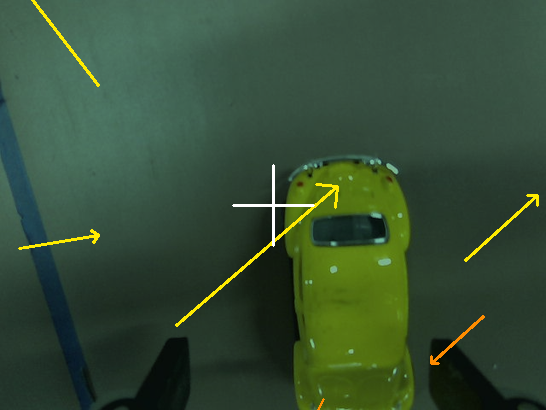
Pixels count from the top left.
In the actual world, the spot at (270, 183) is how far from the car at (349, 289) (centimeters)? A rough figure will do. I'd say 5 cm.
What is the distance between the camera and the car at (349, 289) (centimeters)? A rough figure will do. Roughly 14 cm.
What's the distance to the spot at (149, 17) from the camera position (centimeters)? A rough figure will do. Maybe 16 cm.
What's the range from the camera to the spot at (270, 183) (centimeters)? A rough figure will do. Depth: 17 cm.
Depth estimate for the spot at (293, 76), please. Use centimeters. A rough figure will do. Estimated at 16 cm.
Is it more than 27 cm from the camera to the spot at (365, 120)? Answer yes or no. no
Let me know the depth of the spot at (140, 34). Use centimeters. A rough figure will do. The depth is 16 cm.
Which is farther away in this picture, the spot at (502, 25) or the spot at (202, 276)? The spot at (202, 276) is further.
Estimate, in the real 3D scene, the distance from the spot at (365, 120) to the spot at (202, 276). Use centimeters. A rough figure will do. Somewhere around 10 cm.
